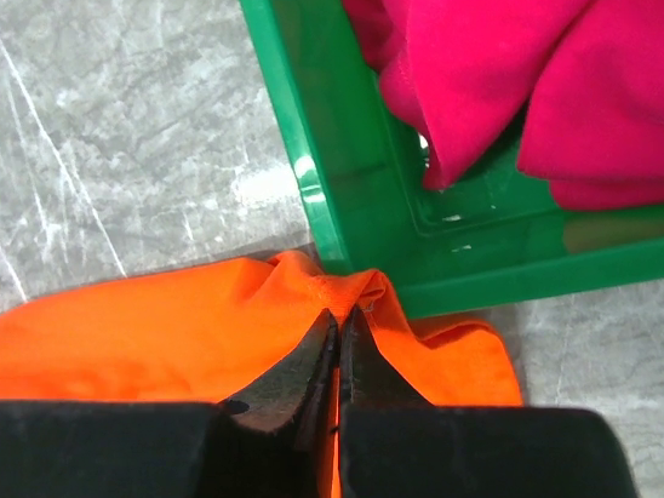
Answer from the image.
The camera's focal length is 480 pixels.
Give me the depth of the point at x=594, y=288.
1. 126 millimetres 2. 22 millimetres 3. 39 millimetres 4. 70 millimetres
Answer: 1
Which one is farther, camera-wise: the point at x=484, y=139 or the point at x=372, y=86?
1. the point at x=484, y=139 2. the point at x=372, y=86
Answer: 2
How far from the camera would you say the point at x=312, y=223 is?
1. 159 millimetres 2. 80 millimetres
Answer: 1
Estimate how far from the lens the point at x=636, y=245 is.
1. 118 millimetres 2. 257 millimetres 3. 558 millimetres 4. 54 millimetres
Answer: 1
What's the camera depth reading for the point at x=40, y=23?
1. 159 millimetres 2. 275 millimetres
Answer: 2
How far away from the viewer does the point at x=519, y=132 sit?
1. 69 millimetres 2. 175 millimetres 3. 110 millimetres
Answer: 2
